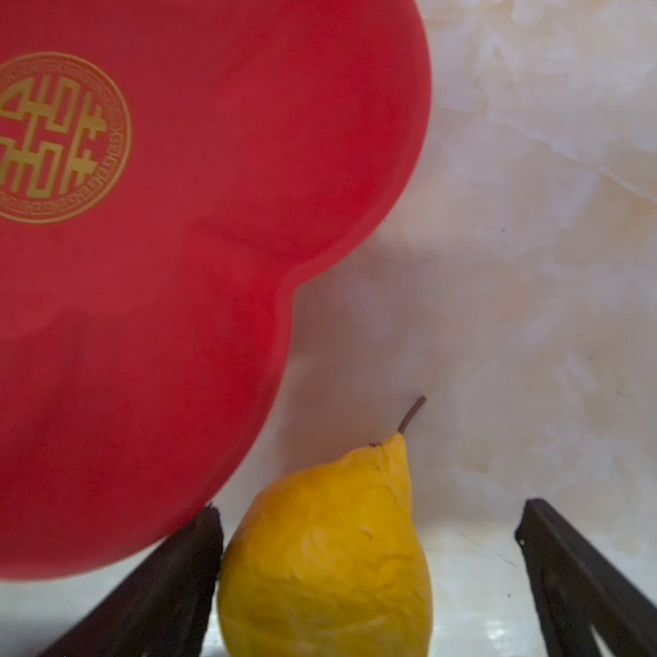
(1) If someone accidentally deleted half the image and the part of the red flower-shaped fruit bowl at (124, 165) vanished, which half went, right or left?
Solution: left
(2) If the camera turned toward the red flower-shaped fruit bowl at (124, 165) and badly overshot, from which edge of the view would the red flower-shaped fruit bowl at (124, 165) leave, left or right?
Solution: right
